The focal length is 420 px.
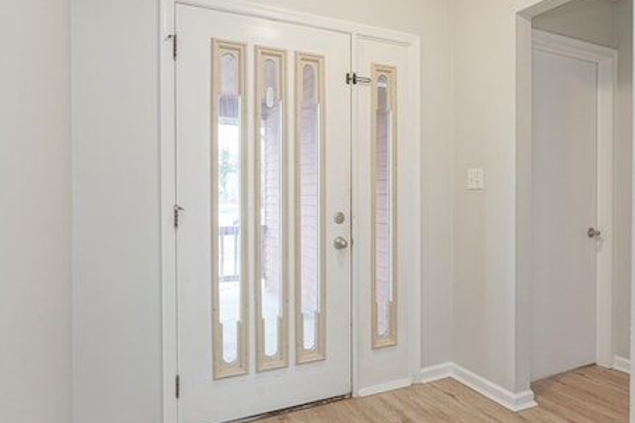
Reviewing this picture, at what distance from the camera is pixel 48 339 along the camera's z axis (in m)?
1.38

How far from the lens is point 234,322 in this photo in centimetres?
223

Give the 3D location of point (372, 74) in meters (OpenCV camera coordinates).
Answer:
(0.33, -0.82, 2.48)

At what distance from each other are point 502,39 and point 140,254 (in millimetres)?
2254

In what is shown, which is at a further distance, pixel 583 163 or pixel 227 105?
pixel 583 163

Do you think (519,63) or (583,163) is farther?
(583,163)

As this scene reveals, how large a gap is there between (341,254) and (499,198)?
0.99 m

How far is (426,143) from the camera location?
2.66 m

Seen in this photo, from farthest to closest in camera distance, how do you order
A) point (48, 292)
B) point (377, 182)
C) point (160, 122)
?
point (377, 182) > point (160, 122) > point (48, 292)

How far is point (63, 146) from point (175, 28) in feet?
2.55

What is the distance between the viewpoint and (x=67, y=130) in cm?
183

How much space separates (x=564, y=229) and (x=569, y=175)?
37cm

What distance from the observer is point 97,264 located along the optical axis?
77.7 inches

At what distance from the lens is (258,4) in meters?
2.20

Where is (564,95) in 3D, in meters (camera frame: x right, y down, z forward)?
(1.67, -0.78, 2.69)

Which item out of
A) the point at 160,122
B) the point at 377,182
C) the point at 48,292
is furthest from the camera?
the point at 377,182

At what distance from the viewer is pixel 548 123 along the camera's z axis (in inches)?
104

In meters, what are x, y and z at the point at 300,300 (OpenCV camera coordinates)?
(-0.09, 0.49, 2.37)

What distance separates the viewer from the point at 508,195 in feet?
7.62

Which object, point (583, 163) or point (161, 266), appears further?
point (583, 163)

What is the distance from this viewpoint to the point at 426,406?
92.7 inches

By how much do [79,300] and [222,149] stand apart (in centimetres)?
93

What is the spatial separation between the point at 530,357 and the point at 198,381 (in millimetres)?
1945
